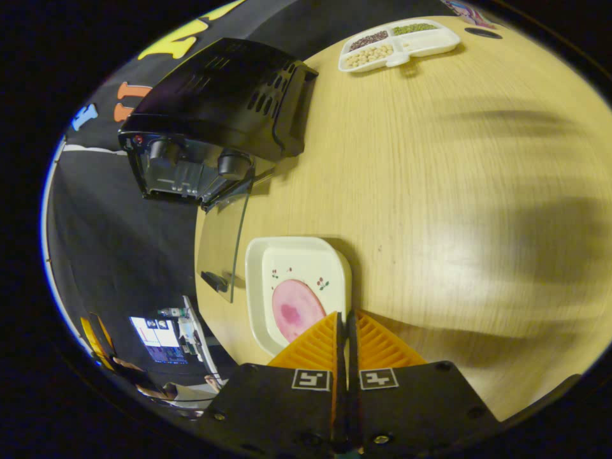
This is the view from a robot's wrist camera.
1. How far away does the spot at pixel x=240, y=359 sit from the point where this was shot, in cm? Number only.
32.7
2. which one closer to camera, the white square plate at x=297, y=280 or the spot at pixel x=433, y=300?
spot at pixel x=433, y=300
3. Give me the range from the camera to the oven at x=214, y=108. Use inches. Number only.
5.6
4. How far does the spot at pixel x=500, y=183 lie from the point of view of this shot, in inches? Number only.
2.7
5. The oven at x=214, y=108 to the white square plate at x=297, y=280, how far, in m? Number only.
0.195
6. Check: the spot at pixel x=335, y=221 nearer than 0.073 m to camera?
No
